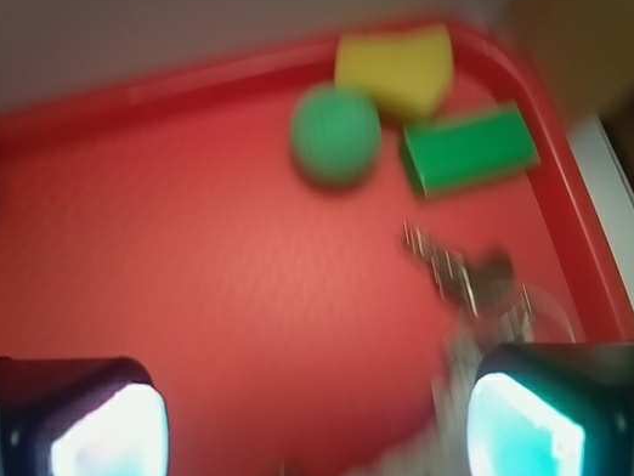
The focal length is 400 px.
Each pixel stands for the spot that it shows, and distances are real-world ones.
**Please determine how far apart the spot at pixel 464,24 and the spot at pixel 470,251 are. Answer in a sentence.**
From the spot at pixel 464,24 to the spot at pixel 470,251 it is 5.0in.

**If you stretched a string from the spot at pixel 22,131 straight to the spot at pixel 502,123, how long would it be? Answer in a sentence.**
The distance of the spot at pixel 22,131 from the spot at pixel 502,123 is about 10.2in.

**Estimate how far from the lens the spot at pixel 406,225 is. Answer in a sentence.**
From the lens, the spot at pixel 406,225 is about 8.2in away.

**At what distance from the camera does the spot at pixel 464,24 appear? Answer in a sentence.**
The camera depth at the spot at pixel 464,24 is 8.7in.

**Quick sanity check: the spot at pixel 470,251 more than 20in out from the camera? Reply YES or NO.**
NO

